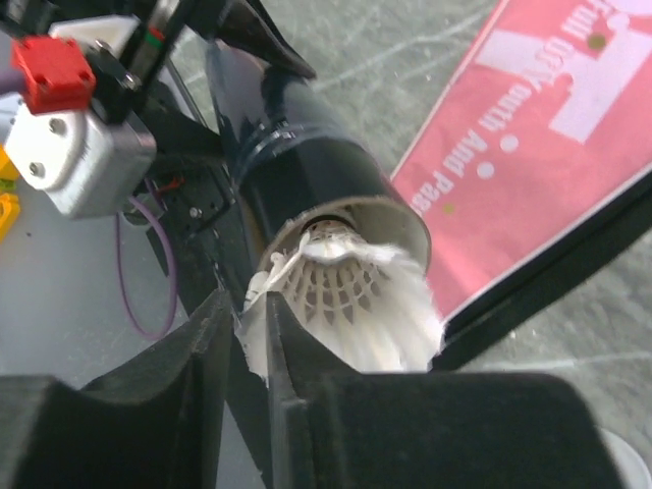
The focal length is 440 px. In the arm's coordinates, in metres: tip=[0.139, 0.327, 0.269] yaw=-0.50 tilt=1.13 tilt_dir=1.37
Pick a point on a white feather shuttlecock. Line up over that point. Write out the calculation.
White feather shuttlecock: at (347, 295)
Where the gripper would land: (423, 311)
Gap right in the picture ~ 0.020 m (measured in the arm's xy plane; from this camera angle, the point appears left of the landing spot)
Gap up in the picture ~ 0.003 m
Picture right, in the arm's axes = (cos(yaw), sin(yaw)) = (cos(-0.50), sin(-0.50)) = (0.878, -0.479)
Picture up, in the arm's axes = (-sin(yaw), cos(yaw)) = (0.479, 0.878)
Move = gap right * picture right + gap up * picture up = 0.020 * (0.878, -0.479) + 0.003 * (0.479, 0.878) = (0.019, -0.007) m
Target = tip + move = (0.139, 0.327) + (0.019, -0.007) = (0.158, 0.320) m
Distance to move = sqrt(0.019**2 + (-0.007)**2) = 0.02025 m
Lined up already (within 0.02 m)? 0.02025 >= 0.02, so no
